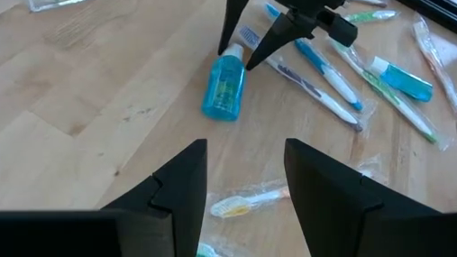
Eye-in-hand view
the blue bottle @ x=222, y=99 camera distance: 27.1cm.
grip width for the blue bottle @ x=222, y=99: 3.5cm.
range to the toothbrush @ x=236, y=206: 23.5cm.
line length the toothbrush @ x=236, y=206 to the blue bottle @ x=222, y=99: 9.4cm.
